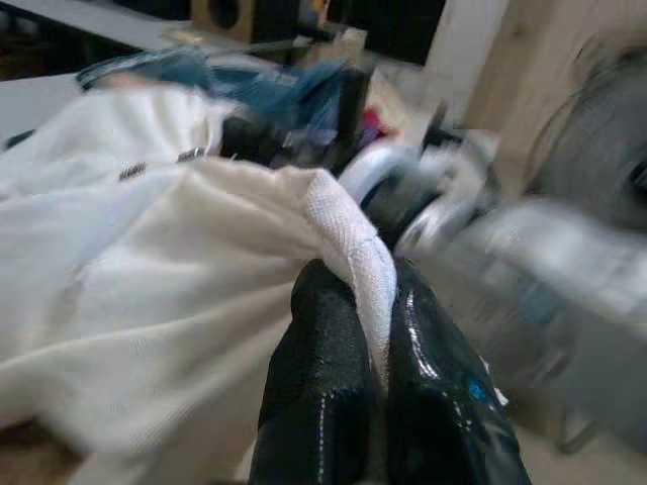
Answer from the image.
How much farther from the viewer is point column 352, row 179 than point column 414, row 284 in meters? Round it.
0.08

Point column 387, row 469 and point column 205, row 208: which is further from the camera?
point column 205, row 208

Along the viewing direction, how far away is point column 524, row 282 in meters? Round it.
0.14

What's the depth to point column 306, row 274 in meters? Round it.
0.08

